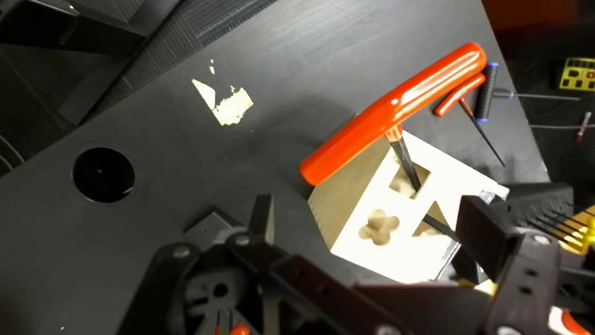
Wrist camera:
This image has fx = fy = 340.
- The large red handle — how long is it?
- 12.9 centimetres.
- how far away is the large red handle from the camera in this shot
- About 20.2 centimetres from the camera.
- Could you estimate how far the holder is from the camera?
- 36.4 centimetres, roughly.
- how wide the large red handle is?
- Probably around 1.9 centimetres.
